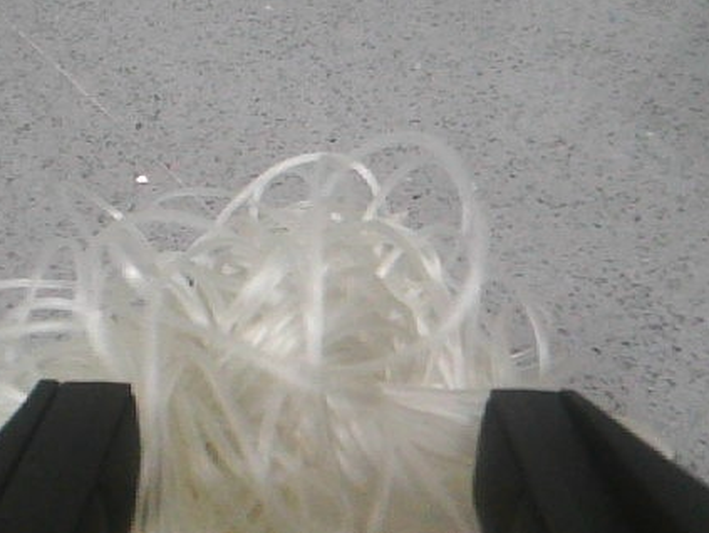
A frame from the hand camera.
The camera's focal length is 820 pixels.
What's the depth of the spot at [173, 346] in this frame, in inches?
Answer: 7.0
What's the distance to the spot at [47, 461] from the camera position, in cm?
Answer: 9.2
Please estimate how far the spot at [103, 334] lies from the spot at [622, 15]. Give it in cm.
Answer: 27.4
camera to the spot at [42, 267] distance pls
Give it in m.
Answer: 0.283
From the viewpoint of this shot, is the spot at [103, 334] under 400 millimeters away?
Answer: Yes.
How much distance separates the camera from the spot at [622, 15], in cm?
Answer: 36.3
